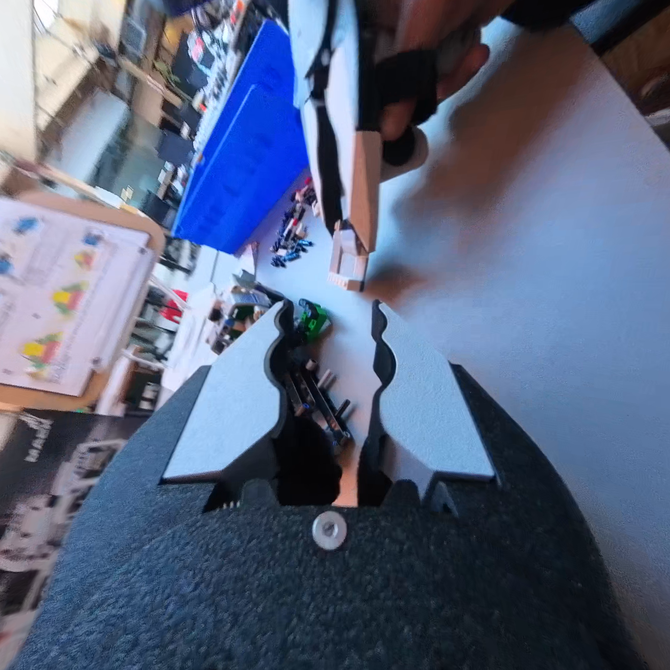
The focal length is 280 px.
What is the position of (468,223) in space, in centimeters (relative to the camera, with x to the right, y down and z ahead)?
(8.2, -6.8, 17.3)

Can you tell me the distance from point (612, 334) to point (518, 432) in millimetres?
77

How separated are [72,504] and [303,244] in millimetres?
449

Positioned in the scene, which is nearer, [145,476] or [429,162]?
[145,476]

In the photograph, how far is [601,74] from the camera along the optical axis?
0.141 m

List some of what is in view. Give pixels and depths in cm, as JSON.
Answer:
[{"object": "instruction sheet", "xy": [65, 290], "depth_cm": 44.3}, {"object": "blue bin", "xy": [246, 144], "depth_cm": 36.0}]

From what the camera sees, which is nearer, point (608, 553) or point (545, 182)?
point (608, 553)

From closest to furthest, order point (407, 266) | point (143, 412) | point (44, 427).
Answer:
point (407, 266), point (44, 427), point (143, 412)

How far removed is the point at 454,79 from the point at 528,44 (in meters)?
0.050

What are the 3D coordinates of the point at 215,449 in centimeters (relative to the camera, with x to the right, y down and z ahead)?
(-2.9, 2.7, 6.7)

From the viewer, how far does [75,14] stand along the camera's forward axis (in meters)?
4.824

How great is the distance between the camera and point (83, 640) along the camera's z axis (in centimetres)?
3.9

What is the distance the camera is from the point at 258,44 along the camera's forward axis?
1.387 ft

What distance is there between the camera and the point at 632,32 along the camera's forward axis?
18.7 cm

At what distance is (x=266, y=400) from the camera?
0.081 metres

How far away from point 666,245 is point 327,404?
0.607 feet

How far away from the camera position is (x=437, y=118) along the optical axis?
0.223m

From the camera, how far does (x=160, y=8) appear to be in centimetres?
14.6
